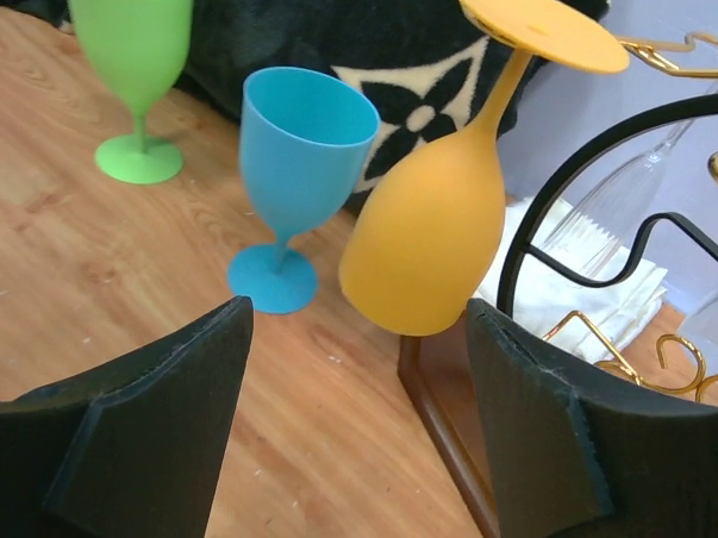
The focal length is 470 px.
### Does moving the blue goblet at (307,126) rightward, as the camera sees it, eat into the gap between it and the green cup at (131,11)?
no

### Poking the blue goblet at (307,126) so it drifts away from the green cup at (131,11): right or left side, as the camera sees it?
left

